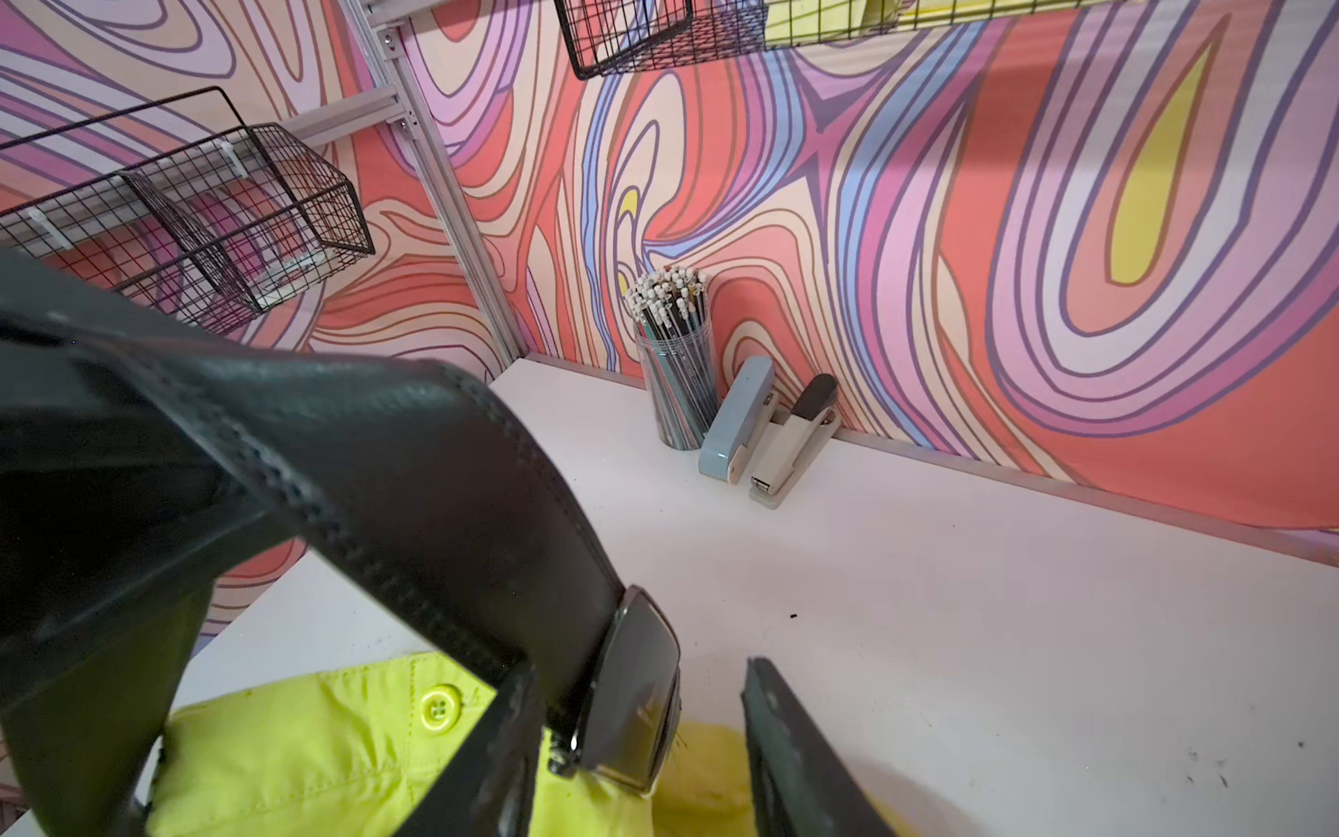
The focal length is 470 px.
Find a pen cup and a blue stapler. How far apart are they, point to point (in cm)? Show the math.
Pen cup: pixel (676, 364), depth ~ 49.9 cm
Blue stapler: pixel (732, 440), depth ~ 50.5 cm
Offset across the image ~ 9.7 cm
Depth offset = 50.5 - 49.9 = 0.6 cm
Straight-line distance = sqrt(offset across the image**2 + depth offset**2) = sqrt(9.7**2 + 0.6**2) = 9.7 cm
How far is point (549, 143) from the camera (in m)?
0.562
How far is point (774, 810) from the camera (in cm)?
8.1
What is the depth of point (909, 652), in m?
0.376
